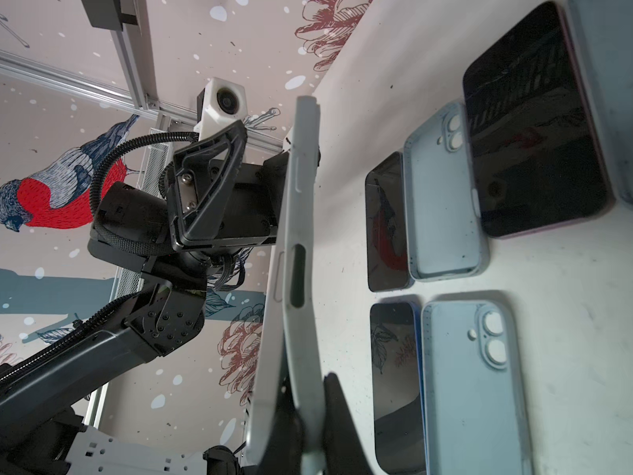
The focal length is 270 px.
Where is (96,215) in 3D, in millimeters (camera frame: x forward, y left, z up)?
(230, 192, 18)

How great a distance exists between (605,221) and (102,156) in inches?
37.51

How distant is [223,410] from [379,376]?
2.154 ft

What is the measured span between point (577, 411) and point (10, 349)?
0.958m

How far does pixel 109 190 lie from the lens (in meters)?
0.240

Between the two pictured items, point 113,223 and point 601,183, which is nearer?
point 601,183

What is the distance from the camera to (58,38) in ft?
1.934

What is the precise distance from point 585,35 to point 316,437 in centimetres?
25.5

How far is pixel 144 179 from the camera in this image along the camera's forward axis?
680mm

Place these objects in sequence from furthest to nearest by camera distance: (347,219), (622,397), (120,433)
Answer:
(120,433), (347,219), (622,397)

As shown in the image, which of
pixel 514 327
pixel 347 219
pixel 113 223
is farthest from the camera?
pixel 347 219

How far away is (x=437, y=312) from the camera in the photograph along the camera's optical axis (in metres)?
0.237

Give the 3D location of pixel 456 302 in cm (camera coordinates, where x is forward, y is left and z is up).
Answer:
(21.9, -11.3, -4.9)

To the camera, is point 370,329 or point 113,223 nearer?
point 113,223

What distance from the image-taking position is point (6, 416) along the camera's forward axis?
255 millimetres

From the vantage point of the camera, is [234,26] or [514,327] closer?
[514,327]

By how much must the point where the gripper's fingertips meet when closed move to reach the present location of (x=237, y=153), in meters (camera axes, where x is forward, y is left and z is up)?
(0.063, 0.045, 0.096)

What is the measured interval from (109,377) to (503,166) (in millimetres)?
408

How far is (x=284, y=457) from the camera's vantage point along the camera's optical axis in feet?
0.200

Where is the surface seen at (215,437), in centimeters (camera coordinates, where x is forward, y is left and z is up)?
(73.7, 27.9, -51.5)

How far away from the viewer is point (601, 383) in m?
0.141

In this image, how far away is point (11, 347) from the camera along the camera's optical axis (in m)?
0.598

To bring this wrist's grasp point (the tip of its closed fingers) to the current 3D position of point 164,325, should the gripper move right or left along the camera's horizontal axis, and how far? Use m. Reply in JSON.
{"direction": "left", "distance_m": 0.151}

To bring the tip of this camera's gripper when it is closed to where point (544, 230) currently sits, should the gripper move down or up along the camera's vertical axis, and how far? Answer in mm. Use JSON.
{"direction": "up", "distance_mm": 53}

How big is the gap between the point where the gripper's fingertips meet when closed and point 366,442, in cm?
26.4

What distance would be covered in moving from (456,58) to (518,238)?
179 mm

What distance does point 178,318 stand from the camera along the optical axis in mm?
270
